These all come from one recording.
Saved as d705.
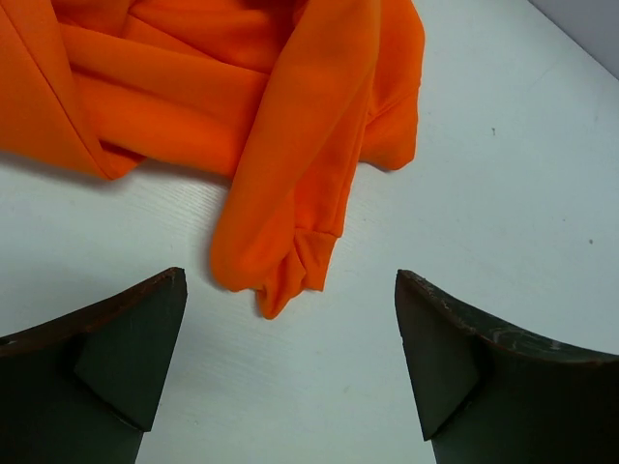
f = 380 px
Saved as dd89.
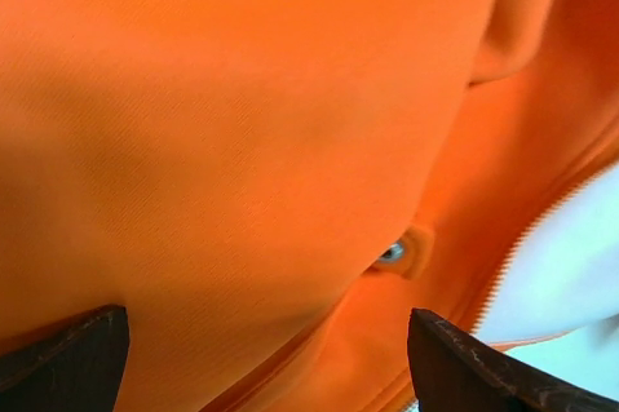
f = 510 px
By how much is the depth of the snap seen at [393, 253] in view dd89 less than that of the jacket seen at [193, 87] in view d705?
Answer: 9.0 cm
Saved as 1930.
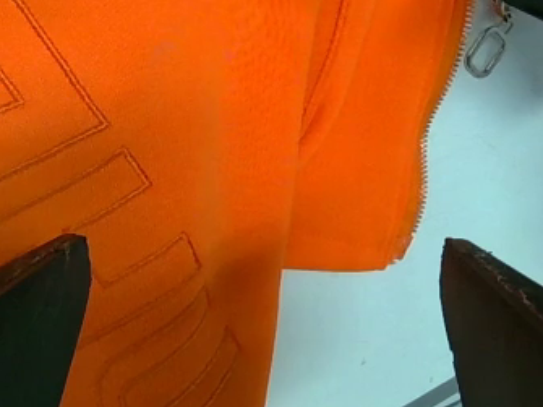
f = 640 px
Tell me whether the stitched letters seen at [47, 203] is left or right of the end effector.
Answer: Left
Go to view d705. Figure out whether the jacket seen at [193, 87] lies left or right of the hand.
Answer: Left
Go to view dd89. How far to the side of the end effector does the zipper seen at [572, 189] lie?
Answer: Right: 11.7 cm
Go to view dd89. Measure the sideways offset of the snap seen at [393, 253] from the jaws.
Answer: Right: 4.6 cm
